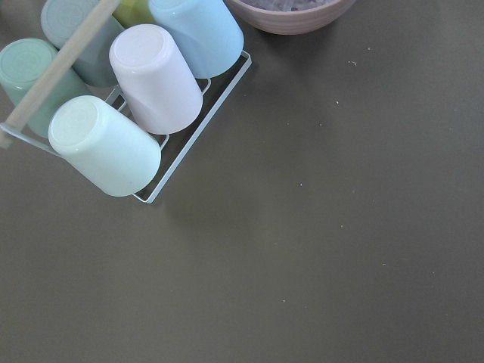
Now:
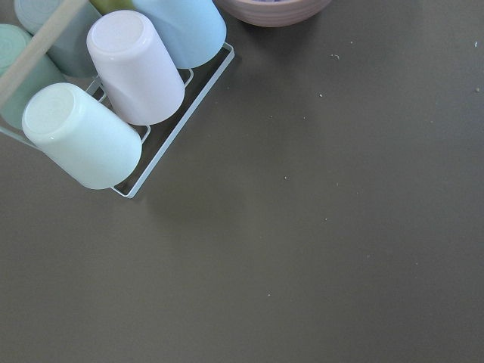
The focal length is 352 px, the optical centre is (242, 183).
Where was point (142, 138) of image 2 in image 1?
[161, 145]
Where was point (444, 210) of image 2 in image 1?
[462, 219]
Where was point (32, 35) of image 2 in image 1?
[57, 49]
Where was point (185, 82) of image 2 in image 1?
[203, 90]
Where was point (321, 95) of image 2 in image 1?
[337, 102]
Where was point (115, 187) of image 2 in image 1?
[135, 193]
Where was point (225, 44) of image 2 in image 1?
[243, 52]
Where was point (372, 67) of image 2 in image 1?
[390, 74]
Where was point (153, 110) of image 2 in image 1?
[172, 120]
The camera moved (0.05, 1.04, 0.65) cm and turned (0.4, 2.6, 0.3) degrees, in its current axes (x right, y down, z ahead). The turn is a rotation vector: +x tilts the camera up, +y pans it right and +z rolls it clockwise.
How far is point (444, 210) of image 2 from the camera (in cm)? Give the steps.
Same point in image 1: (462, 219)
Lens distortion: small
Corrected for the turn = (462, 219) rotated by (-0.4, -2.6, -0.3) degrees = (441, 219)
Disparity in y = 219 − 210 = 9 px, too small to triangulate
Estimated depth ≈ 38.9 cm
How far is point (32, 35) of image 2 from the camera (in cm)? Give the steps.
Same point in image 1: (57, 49)
Lens distortion: small
Corrected for the turn = (57, 49) rotated by (-0.4, -2.6, -0.3) degrees = (36, 49)
Disparity in y = 49 − 35 = 14 px
Pixels from centre = 49 − 183 = -134 px
Depth = (focal length × move down − pixels from centre × move ahead) ÷ disparity = (352 × 1.04 − (-134) × 0.65) ÷ 14 = (366.08 − (-87.1)) ÷ 14 = 453.18 ÷ 14 = 32.4 cm
